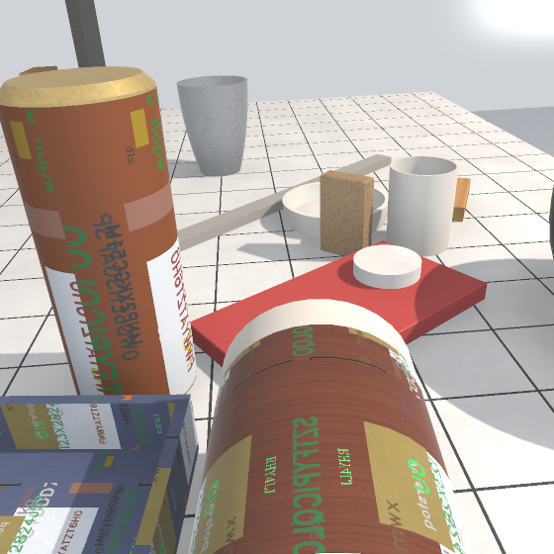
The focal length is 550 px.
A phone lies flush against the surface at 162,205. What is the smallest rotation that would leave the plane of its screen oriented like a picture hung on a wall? 0°.
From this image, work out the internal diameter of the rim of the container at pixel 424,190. 4cm.
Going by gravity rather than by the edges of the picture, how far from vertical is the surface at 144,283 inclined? 0°.
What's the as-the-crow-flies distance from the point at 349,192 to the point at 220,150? 20cm.
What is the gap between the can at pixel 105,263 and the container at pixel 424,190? 16cm.
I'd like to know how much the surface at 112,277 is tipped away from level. 90°.
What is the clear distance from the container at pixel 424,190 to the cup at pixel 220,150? 18cm.
